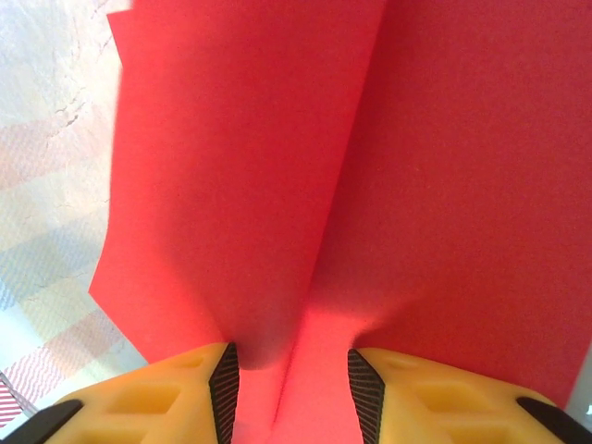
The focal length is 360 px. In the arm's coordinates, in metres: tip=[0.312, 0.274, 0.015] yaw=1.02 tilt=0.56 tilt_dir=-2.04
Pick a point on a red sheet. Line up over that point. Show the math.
Red sheet: pixel (453, 256)
Spot straight below the gripper: (303, 353)
Gap right in the picture ≈ 0.029 m
Gap up in the picture ≈ 0.039 m
Picture right, in the arm's axes = (cos(yaw), sin(yaw)) = (cos(1.02), sin(1.02)) = (0.523, 0.852)
Picture up, in the arm's axes = (-sin(yaw), cos(yaw)) = (-0.852, 0.523)
Move = gap right × picture right + gap up × picture up = 0.029 × (0.523, 0.852) + 0.039 × (-0.852, 0.523) = (-0.018, 0.045) m
Target = tip + move = (0.312, 0.274) + (-0.018, 0.045) = (0.294, 0.319) m
Distance to move = √((-0.018)² + 0.045²) = 0.048 m
Already lined up (within 0.02 m)? 0.048 ≥ 0.02, so no
